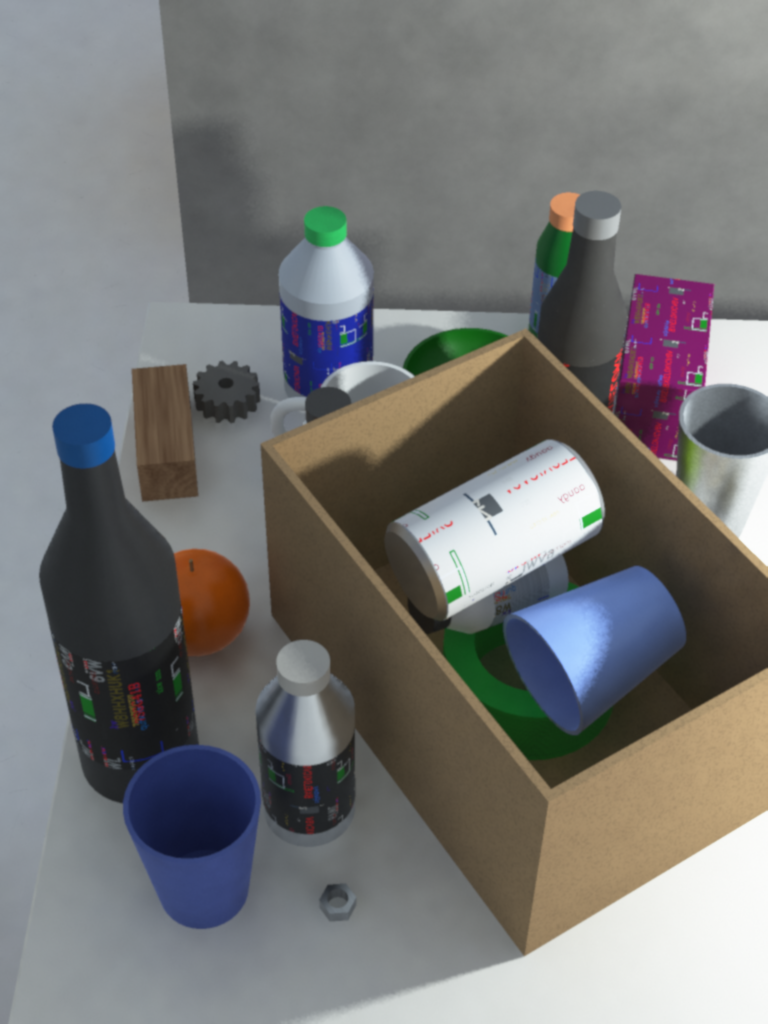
Operator: Give me the depth of the can at pixel column 494, row 529. Report lengths in centimetres. Just the number.
Robot: 97.8
Operator: Which is farther from the spot the photo was taken from, the bottle at pixel column 306, row 748 or the cup at pixel column 729, row 432?
Robot: cup
Operator: what depth is the block at pixel column 164, row 433 at
Report lengths in centimetres. Just the number.
Robot: 121.0
Operator: Which is farther away in this picture, the spot at column 376, row 898 or the spot at column 453, row 343?
Robot: spot at column 453, row 343
Operator: camera to the spot at column 80, row 570 distance pls
Report lengths in centimetres. Just the number.
Robot: 89.7
Operator: Find the distance between the spot at column 241, row 685 and the camera. Report lengths in centimetres. Just the number.
Robot: 110.9
Operator: Compute the depth of the spot at column 598, row 605 in camera coordinates. Report lengths in centimetres. Just the number.
Robot: 99.0
